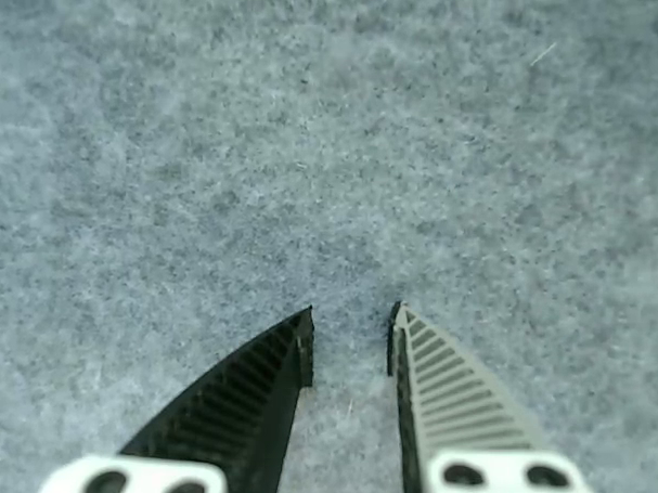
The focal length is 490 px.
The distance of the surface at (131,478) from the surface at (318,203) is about 7.2 cm.
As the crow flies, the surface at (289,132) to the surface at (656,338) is 10.3 cm.
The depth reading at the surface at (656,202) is 11.6 cm.
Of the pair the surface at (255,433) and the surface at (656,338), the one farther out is the surface at (656,338).
